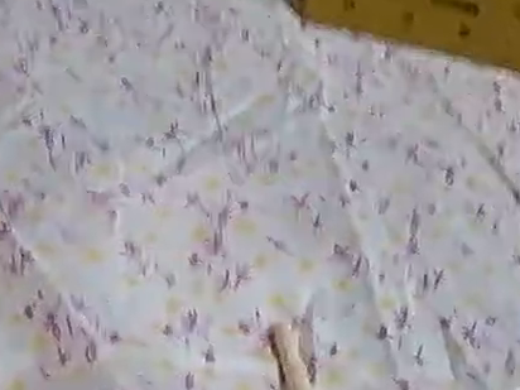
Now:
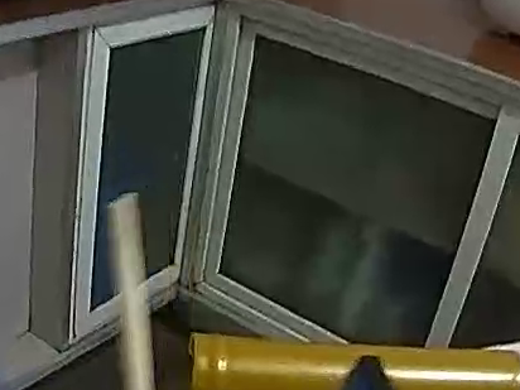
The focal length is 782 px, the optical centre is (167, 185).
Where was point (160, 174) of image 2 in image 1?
out of view
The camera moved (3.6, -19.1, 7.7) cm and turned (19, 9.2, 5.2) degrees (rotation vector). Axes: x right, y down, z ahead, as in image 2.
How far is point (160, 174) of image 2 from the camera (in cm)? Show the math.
Same point in image 1: out of view, so can't triangulate
Depth by eye ≈ 139.0 cm
